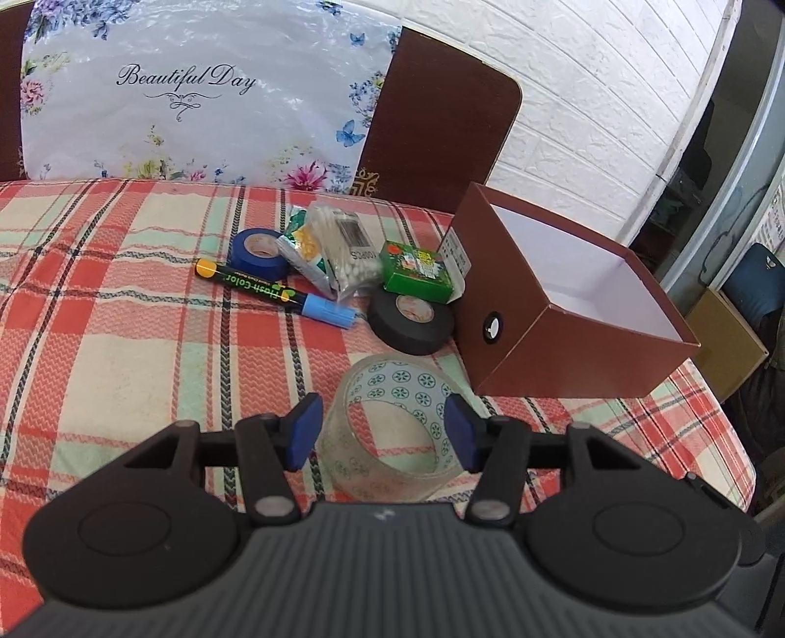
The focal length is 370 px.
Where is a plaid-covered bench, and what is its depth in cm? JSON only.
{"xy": [123, 314], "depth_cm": 21.4}
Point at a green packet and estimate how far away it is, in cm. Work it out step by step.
Location: (417, 270)
Edges: (382, 264), (451, 280)
Size in the image = sqrt((451 - 382)^2 + (280 - 264)^2) = 71 px
Physical size: about 6.3 cm
Depth = focal length * physical size / size in the image = 370 * 6.3 / 71 = 32.8 cm
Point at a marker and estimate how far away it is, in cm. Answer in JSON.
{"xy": [275, 294], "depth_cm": 27.0}
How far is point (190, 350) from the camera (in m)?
0.218
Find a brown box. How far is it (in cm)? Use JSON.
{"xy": [564, 314], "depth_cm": 21.8}
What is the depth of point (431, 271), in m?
0.326
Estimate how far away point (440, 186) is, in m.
0.505
